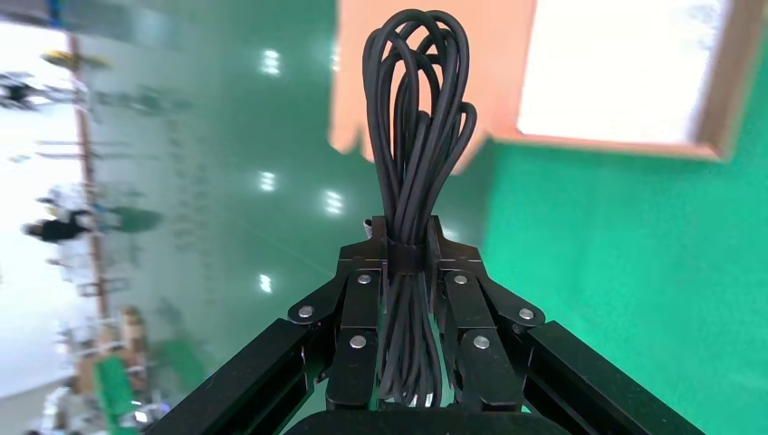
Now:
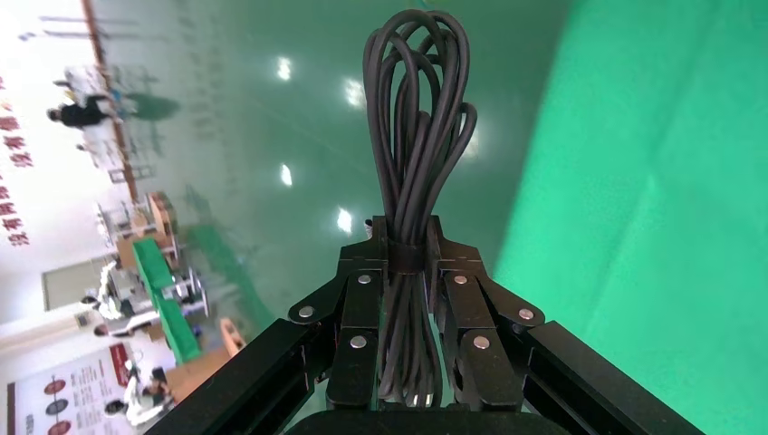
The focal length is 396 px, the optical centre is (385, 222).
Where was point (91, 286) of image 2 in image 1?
[36, 418]
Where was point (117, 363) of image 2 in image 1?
out of view
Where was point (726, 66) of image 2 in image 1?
[614, 232]
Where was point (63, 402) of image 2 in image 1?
out of view
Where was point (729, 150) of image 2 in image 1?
[632, 299]
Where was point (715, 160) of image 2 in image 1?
[624, 307]
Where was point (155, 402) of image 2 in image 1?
out of view
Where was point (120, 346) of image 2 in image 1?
out of view
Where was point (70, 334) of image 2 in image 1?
out of view
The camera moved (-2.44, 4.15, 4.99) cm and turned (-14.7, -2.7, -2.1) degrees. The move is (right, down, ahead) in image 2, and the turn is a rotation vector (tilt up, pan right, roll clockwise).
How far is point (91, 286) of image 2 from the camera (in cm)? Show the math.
Same point in image 1: (36, 418)
Lens distortion: small
Without the rotation = (36, 418) rotated by (14.7, 2.7, 2.1) degrees = (89, 288)
Shift in x = 89 - 91 = -2 px, too small to triangulate
Estimated depth ≈ 616.3 cm
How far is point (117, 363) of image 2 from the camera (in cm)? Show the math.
Same point in image 1: out of view, so can't triangulate
Estimated depth ≈ 578.1 cm
